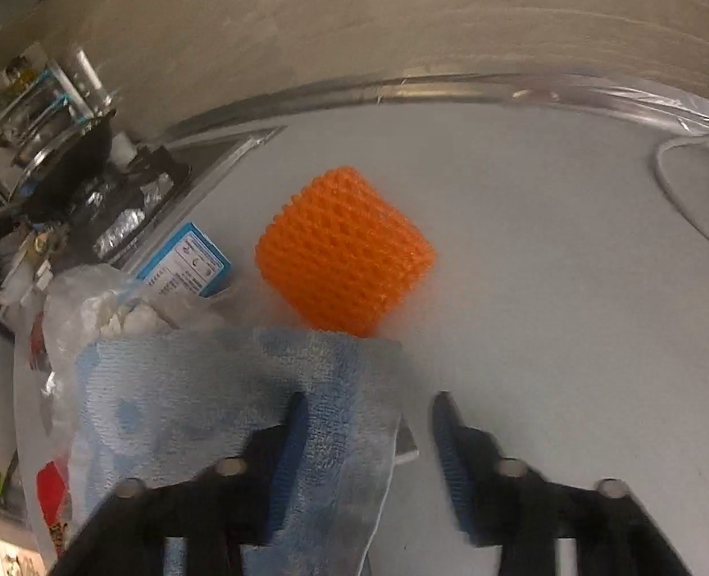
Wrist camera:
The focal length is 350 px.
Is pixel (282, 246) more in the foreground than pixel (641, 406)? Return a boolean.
False
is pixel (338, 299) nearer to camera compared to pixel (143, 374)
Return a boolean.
False
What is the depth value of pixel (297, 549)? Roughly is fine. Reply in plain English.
The camera depth at pixel (297, 549) is 10 cm.
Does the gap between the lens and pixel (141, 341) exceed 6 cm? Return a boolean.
True
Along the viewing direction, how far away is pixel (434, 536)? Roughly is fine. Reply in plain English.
The distance between the lens and pixel (434, 536) is 10 cm.
